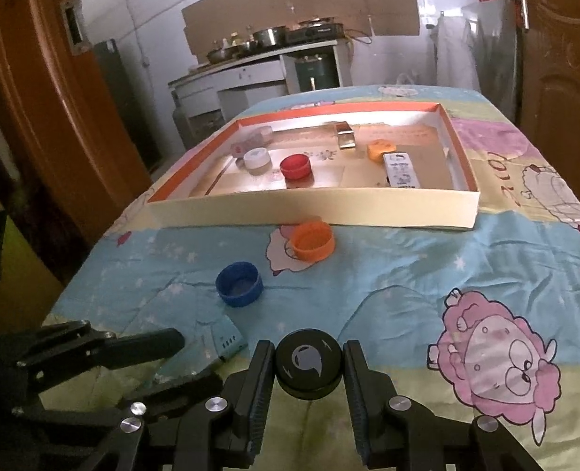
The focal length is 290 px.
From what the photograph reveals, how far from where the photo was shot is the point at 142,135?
2.523 m

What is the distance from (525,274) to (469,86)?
4.558 feet

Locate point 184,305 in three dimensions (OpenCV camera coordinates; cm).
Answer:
(-7.7, 4.9, 19.6)

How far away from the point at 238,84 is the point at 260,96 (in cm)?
32.0

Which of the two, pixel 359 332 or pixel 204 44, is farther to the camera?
pixel 204 44

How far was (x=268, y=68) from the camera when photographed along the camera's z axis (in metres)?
1.566

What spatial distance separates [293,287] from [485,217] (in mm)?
156

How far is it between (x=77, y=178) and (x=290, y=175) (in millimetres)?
277

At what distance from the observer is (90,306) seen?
22.3 centimetres

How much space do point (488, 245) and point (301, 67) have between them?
180.2cm

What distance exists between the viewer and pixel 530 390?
0.291ft

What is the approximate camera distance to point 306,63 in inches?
62.31

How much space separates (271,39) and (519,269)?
1895 mm

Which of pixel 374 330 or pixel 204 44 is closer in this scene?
pixel 374 330

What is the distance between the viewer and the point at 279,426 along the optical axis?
4.57 inches

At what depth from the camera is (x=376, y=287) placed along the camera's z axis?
0.165 m

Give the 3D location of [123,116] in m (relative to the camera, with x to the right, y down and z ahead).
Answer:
(-1.592, -1.180, 2.277)

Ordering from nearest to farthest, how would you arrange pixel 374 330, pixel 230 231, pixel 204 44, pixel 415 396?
pixel 415 396, pixel 374 330, pixel 230 231, pixel 204 44

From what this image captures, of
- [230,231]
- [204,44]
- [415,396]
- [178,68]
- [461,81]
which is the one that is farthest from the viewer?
[178,68]

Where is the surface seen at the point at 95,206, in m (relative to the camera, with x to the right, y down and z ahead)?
(-0.262, -0.048, 0.326)

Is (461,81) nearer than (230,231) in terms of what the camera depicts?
No

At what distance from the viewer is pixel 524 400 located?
0.087 metres

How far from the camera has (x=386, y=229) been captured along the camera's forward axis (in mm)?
201
